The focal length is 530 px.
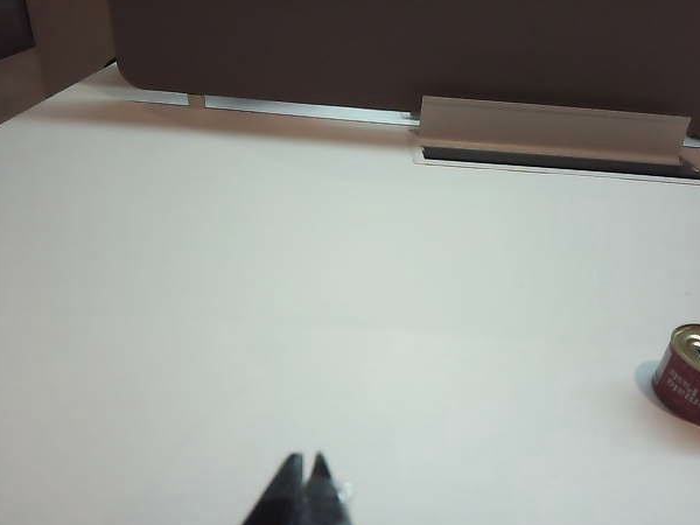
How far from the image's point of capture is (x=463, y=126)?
0.756 metres

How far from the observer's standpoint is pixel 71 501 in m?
0.249

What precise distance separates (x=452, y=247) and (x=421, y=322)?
122 millimetres

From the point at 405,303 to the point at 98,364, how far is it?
0.692 feet

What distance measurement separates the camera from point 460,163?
676 mm

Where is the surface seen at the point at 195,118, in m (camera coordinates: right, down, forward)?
(-0.222, -0.207, 0.766)

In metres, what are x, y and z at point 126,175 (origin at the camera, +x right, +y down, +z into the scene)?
(-0.239, -0.093, 0.573)

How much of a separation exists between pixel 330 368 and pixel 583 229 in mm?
332

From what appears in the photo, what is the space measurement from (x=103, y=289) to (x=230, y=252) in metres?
0.102

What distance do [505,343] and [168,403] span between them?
0.222m

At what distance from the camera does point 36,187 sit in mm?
535

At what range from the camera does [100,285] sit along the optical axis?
0.398m

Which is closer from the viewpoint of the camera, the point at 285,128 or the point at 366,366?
the point at 366,366

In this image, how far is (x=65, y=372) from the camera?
0.319 m

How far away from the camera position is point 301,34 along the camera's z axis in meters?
0.733

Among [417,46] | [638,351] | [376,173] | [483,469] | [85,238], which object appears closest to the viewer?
[483,469]

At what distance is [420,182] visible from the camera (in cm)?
61.5

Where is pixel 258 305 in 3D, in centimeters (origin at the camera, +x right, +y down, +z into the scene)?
(-6.7, 3.1, 39.0)

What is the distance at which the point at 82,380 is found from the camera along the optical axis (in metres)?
0.314

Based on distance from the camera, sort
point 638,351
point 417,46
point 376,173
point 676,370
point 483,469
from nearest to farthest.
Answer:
point 483,469 < point 676,370 < point 638,351 < point 376,173 < point 417,46

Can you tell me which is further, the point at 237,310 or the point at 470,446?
the point at 237,310

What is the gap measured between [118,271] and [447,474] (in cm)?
28.8

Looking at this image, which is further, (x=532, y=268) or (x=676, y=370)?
(x=532, y=268)
